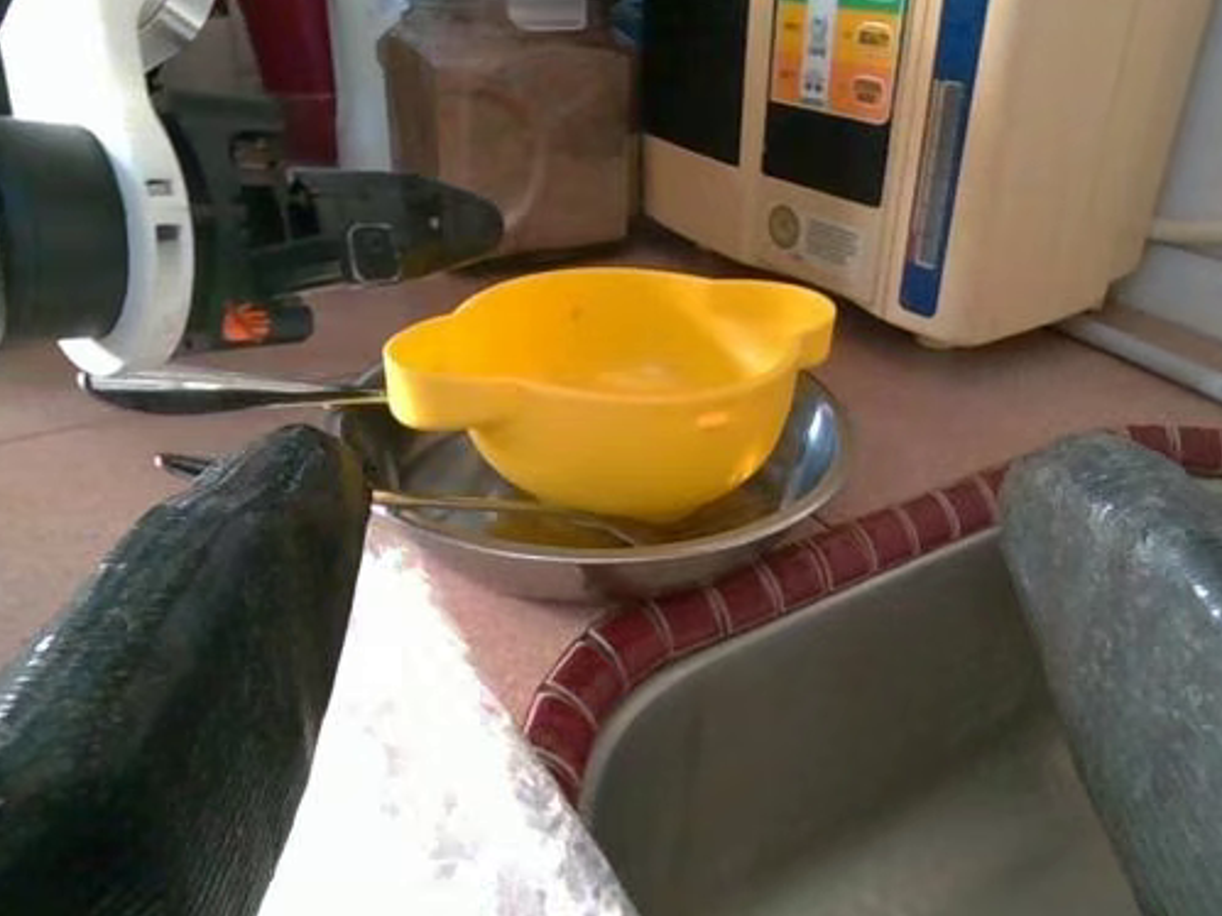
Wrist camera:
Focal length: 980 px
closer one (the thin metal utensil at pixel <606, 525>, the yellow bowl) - the thin metal utensil
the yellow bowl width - 0.118 m
